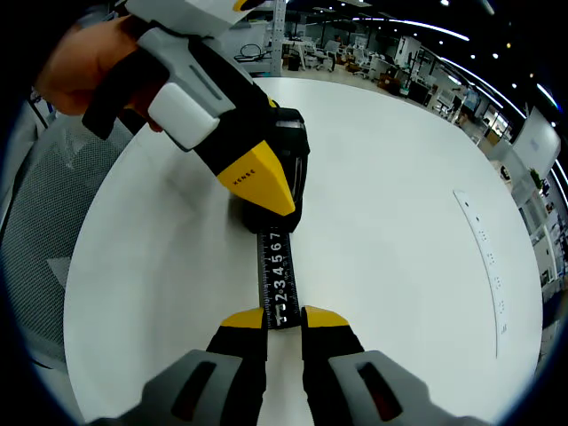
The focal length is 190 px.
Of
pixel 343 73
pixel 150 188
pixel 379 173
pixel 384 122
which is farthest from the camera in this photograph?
pixel 343 73

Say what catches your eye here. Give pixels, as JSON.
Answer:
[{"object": "case", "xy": [287, 169]}]

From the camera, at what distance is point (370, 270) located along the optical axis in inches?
5.84

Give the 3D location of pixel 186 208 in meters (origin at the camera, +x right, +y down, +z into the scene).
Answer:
(-0.100, -0.011, 0.168)

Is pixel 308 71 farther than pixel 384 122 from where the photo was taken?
Yes

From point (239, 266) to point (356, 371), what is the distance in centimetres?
11.6

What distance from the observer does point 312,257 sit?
0.497 ft

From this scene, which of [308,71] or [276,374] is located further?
[308,71]

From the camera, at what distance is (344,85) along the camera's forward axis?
1.492 feet

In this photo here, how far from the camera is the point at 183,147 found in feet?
0.242

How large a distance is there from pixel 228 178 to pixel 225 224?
0.262 feet

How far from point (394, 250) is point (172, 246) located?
0.208 m

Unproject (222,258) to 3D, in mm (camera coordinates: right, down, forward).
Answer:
(-53, 32, 144)

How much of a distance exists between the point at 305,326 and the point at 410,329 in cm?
11.4

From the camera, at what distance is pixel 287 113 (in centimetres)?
12.1

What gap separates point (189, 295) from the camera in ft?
0.407

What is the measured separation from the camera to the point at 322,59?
3096mm

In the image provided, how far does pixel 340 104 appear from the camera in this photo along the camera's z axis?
13.51 inches
